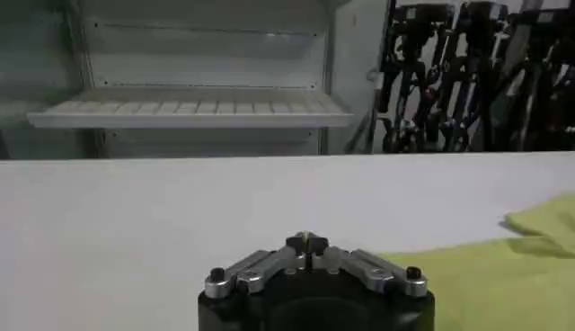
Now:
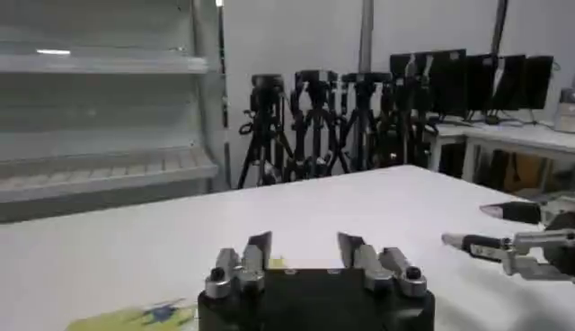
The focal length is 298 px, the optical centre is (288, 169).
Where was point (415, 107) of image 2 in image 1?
out of view
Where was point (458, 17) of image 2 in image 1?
out of view
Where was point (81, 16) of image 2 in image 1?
out of view
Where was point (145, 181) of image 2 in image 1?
[274, 122]
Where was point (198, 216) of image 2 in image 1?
[400, 186]
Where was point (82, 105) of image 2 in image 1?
[207, 30]
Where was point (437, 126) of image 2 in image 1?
out of view
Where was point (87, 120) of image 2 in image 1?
[210, 47]
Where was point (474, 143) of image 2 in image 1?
out of view
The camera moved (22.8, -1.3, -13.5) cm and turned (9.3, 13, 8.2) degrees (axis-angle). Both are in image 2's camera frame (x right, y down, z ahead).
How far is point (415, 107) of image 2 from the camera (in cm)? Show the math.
Match in image 1: out of view, so can't triangulate
Estimated depth ≈ 157.6 cm
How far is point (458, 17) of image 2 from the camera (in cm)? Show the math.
Match in image 1: out of view, so can't triangulate
Estimated depth ≈ 216.5 cm
